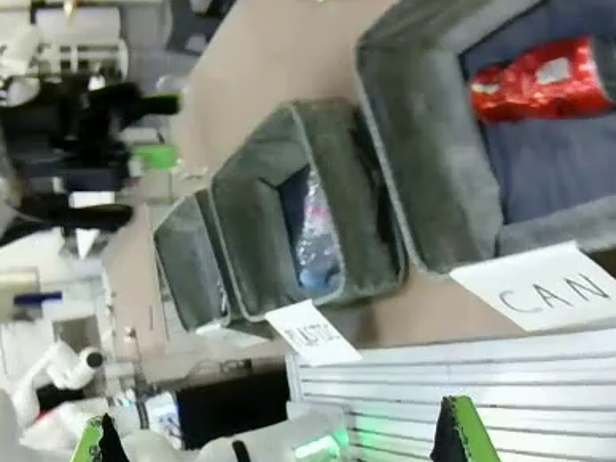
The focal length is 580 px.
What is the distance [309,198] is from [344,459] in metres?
0.558

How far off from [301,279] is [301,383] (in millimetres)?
488

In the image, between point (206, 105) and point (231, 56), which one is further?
point (206, 105)

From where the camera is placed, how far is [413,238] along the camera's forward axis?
486 millimetres

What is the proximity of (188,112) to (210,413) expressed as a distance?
119.1 cm

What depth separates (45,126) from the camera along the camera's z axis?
0.492 metres

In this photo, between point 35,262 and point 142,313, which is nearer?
point 142,313

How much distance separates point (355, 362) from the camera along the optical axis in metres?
0.989

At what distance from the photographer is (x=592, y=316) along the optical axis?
38.6cm

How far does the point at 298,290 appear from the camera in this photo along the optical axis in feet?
2.742

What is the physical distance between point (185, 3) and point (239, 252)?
245.6 centimetres

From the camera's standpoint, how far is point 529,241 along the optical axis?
1.498 ft

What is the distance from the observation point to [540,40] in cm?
43.2

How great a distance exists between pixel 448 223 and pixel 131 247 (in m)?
2.122

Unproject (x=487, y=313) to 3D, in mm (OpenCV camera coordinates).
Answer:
(170, 74, 526)

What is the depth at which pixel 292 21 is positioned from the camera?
0.793 m

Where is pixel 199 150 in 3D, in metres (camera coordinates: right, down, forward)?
(-0.220, -0.167, 1.172)

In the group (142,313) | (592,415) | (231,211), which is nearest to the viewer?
(592,415)

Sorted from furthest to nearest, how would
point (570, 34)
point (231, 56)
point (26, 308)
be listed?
point (26, 308)
point (231, 56)
point (570, 34)

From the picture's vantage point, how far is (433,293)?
1.950 ft

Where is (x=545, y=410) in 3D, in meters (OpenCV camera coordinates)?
(0.282, 0.203, 0.621)

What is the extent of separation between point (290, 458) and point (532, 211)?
2.431 ft

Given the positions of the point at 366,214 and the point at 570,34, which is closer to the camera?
the point at 570,34
